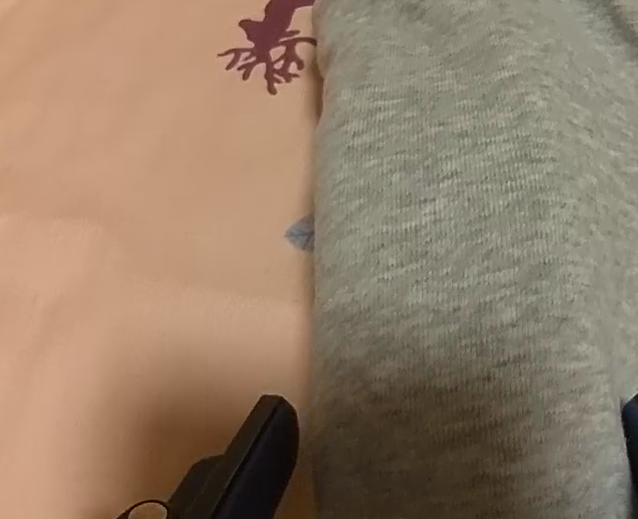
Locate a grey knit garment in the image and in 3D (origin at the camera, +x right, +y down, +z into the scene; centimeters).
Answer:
(557,199), at (4.8, -1.2, 10.5)

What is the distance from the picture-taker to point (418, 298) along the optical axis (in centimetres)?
10.4

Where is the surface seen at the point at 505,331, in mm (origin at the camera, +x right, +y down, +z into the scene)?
(33, 13, 96)

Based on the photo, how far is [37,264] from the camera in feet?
0.522

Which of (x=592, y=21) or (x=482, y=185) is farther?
(x=592, y=21)

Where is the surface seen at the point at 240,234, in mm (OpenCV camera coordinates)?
(-23, -7, 163)

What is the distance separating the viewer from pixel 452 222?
10.8 cm

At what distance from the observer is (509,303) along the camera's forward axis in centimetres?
9.7

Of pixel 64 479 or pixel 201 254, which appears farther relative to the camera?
pixel 201 254

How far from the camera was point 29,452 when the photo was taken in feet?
0.425

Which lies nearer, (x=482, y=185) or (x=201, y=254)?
(x=482, y=185)

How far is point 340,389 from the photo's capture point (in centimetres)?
10.6

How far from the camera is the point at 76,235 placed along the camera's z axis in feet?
0.539

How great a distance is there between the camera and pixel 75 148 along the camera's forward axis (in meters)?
0.183

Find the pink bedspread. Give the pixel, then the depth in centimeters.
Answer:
(12, 226), 16.6 centimeters

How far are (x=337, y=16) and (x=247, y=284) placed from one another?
3.17 inches

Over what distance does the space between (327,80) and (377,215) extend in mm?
51

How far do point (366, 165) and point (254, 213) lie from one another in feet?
0.181

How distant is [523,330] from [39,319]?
5.18 inches
